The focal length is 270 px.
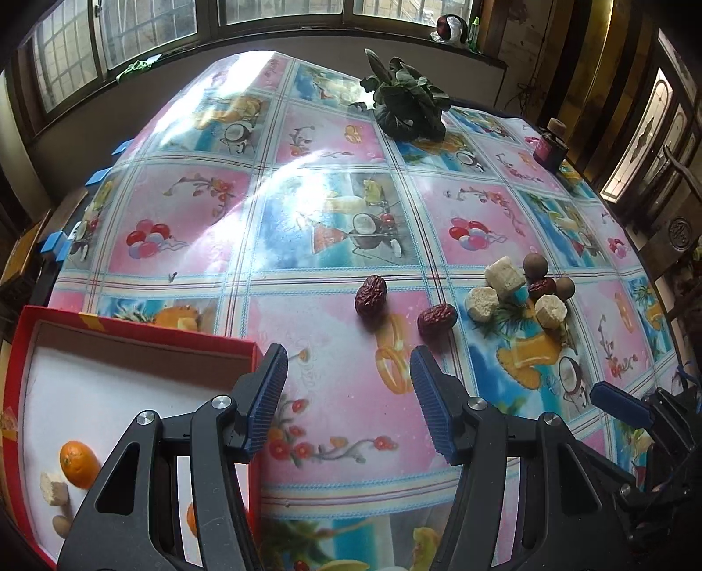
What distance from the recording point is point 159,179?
0.689ft

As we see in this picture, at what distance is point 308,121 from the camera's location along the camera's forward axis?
0.309m

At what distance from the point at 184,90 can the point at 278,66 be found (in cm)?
15.8

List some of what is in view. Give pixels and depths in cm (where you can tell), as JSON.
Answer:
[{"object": "small dark bottle", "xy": [551, 145], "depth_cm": 31.3}, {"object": "dark leafy vegetable", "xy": [408, 110], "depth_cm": 30.7}, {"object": "red box", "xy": [132, 334], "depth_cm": 13.5}, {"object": "pale chunk", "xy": [54, 488]}]

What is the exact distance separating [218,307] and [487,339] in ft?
0.635

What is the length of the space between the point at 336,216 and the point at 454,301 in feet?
0.395

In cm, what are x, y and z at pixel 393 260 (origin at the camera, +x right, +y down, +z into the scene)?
(3.5, -2.0, 20.5)

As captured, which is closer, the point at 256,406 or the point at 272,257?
the point at 256,406

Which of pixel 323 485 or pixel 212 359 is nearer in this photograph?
pixel 323 485

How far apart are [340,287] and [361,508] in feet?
0.477

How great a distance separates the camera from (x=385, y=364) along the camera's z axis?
16.2 centimetres

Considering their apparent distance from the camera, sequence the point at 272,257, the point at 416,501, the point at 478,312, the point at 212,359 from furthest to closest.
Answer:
the point at 272,257 > the point at 478,312 > the point at 212,359 > the point at 416,501

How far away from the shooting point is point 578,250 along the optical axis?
9.32 inches

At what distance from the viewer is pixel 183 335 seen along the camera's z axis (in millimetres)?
133

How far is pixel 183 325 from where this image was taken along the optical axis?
0.165 meters

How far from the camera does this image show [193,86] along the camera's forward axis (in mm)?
274

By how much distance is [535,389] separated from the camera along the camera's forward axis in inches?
6.03

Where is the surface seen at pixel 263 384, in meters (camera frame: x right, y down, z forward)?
(-0.031, 0.035, 0.091)
